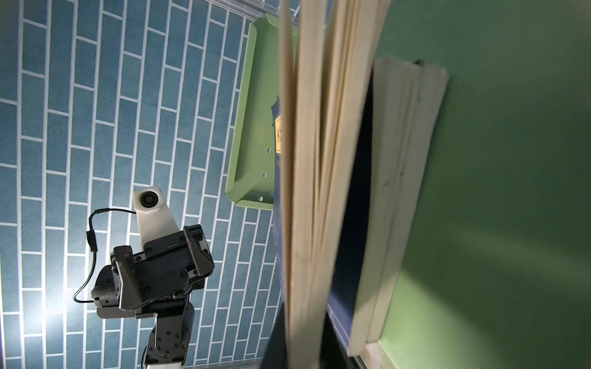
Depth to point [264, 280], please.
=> 69.9 cm
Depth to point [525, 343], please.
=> 6.1 cm
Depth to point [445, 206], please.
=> 8.9 cm
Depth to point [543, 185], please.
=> 6.2 cm
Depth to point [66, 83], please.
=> 44.9 cm
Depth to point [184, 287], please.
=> 26.4 cm
